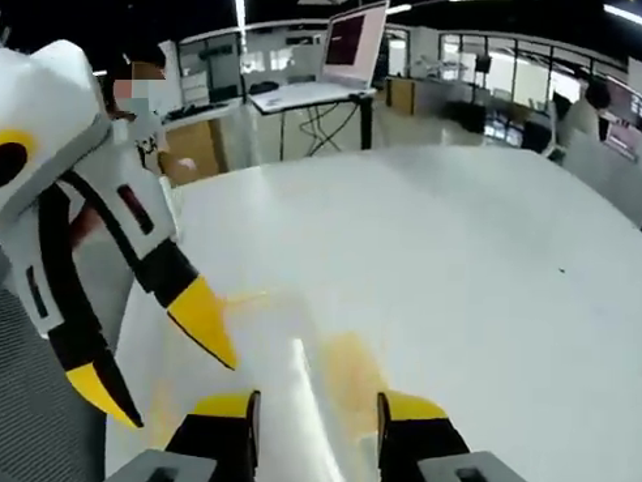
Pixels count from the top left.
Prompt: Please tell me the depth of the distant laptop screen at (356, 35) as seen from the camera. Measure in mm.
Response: about 576 millimetres

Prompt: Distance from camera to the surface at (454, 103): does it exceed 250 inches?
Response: no

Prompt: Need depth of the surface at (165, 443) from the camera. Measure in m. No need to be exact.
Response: about 0.16 metres

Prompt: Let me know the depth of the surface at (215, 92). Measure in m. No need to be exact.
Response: about 4.37 metres

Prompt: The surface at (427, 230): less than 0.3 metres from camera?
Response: no

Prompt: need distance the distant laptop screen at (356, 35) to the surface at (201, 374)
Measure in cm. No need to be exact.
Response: about 78 centimetres

